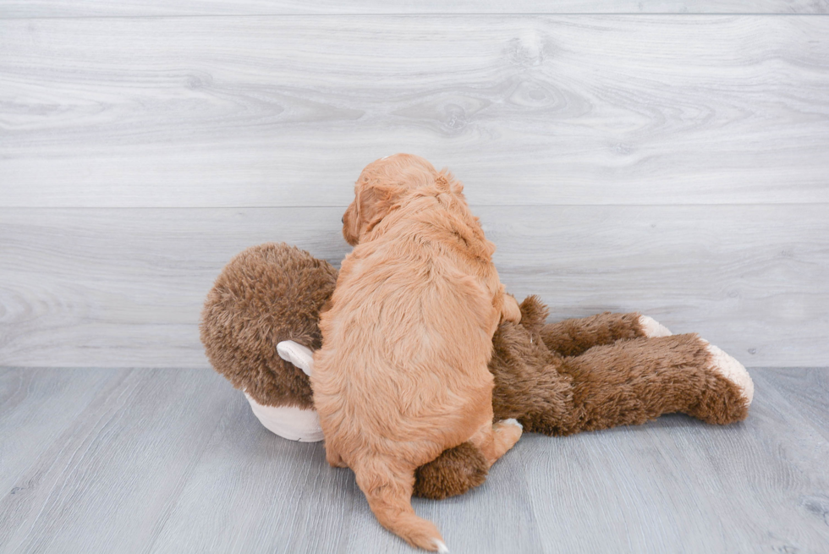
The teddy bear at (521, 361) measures 203 millimetres across.
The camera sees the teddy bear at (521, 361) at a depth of 701 millimetres.
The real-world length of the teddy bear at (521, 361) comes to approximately 520 millimetres.
